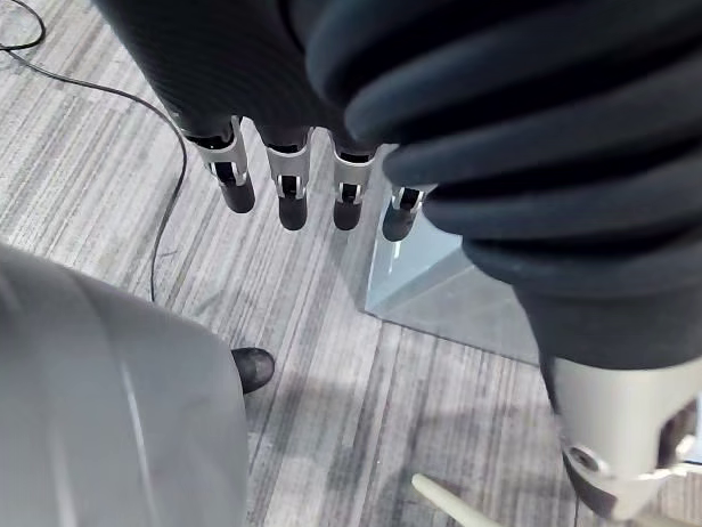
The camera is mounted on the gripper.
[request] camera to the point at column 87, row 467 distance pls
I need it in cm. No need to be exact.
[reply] Close to 10 cm.
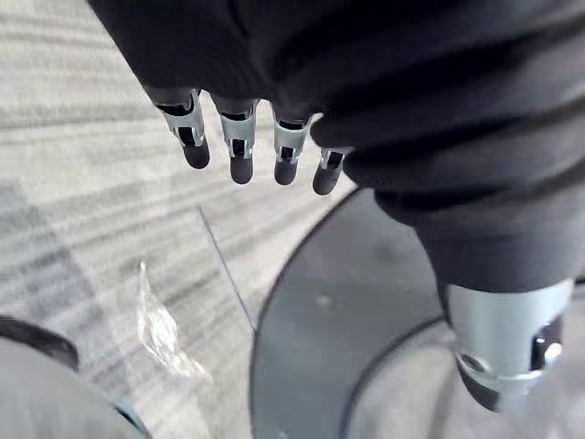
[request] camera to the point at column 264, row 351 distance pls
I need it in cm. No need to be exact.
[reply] Close to 20 cm.
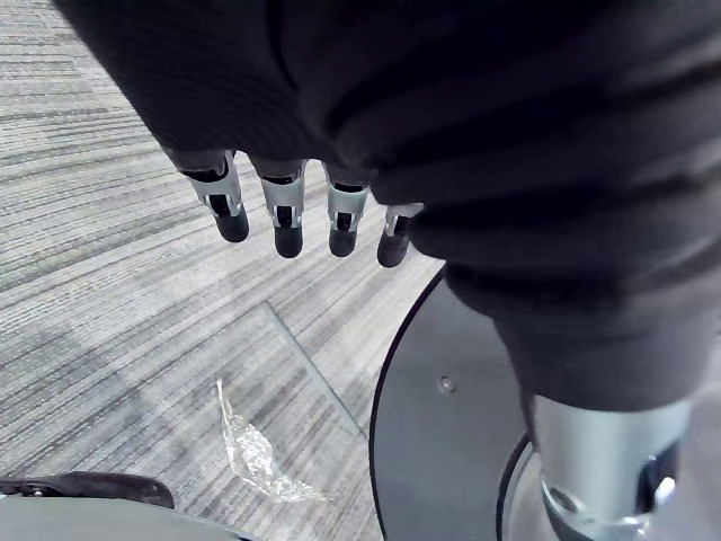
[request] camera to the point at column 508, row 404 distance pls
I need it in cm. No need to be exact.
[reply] Close to 16 cm.
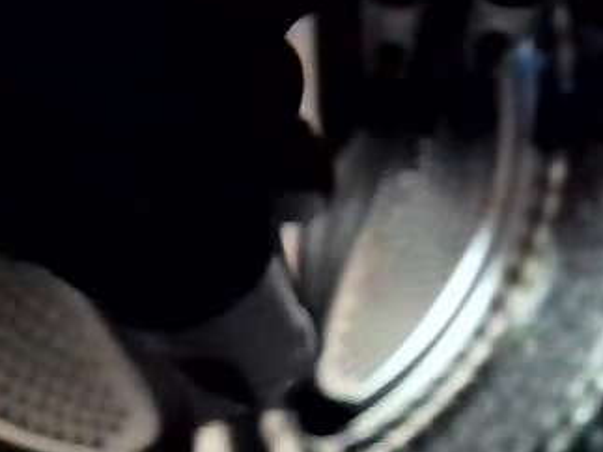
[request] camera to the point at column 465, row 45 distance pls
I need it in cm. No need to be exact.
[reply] Close to 11 cm.
